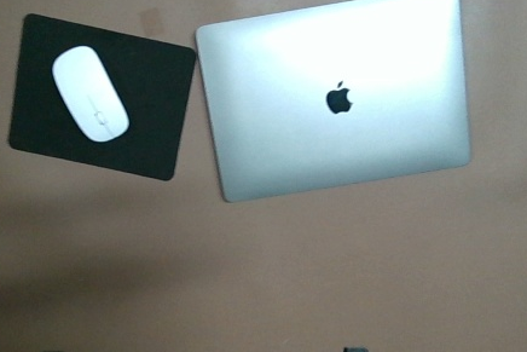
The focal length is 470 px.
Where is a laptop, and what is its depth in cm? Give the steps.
Location: (342, 93)
Opposite edges: (209, 115), (463, 74)
Span in the image = √((463 − 209)² + (115 − 74)²) = 257 px
Actual span ≈ 30.2 cm
Distance = focal length × actual span ÷ span in the image = 470 × 30.2 ÷ 257 = 55.2 cm
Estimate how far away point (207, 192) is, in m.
0.581
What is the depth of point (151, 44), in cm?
54.7
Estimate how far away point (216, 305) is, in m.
0.610
